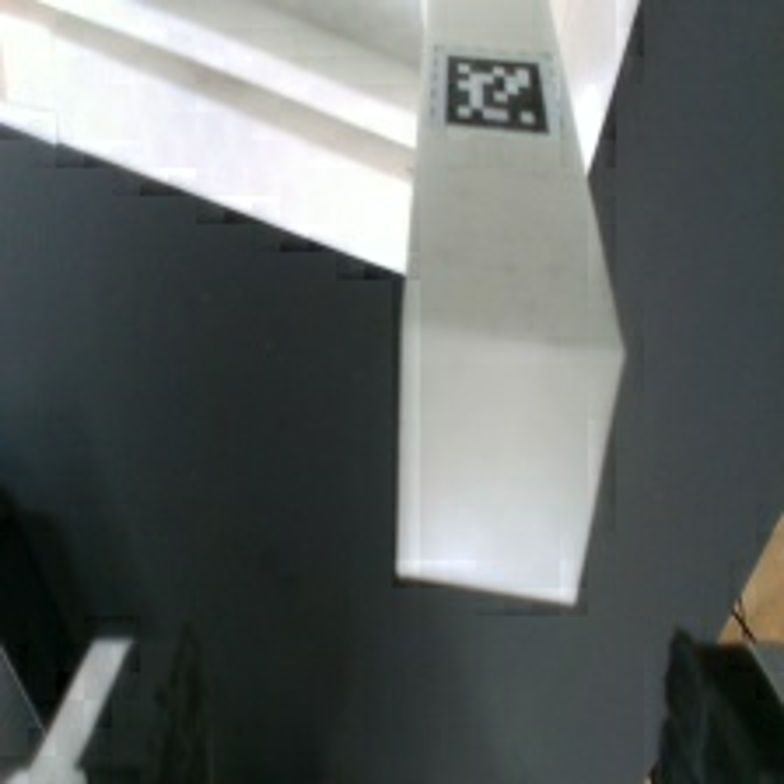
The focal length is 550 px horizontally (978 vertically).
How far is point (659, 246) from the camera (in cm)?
23.5
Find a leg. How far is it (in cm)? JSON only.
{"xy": [509, 351], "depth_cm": 7.7}
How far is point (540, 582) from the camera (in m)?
0.092
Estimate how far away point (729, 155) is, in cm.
22.2
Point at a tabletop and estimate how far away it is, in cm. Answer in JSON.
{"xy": [211, 106], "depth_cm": 17.8}
